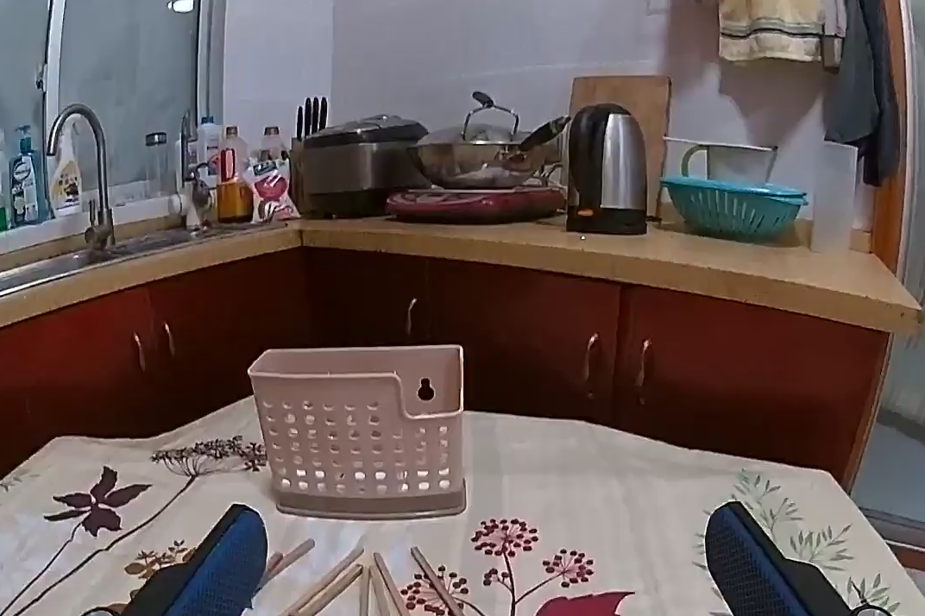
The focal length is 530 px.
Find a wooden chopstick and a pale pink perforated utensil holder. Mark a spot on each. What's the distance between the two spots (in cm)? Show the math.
Wooden chopstick: pixel (417, 553), depth ≈ 42.7 cm
Pale pink perforated utensil holder: pixel (359, 429), depth ≈ 44.3 cm
Gap in the image plane ≈ 11.6 cm
Depth gap = 44.3 − 42.7 = 1.6 cm
Straight-line distance = √(gap in the image plane² + depth gap²) = √(11.6² + 1.6²) = 11.7 cm
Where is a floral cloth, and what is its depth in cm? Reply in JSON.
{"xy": [575, 565], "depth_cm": 41.8}
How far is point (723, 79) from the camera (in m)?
1.01
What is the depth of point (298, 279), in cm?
111.8
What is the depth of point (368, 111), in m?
1.62
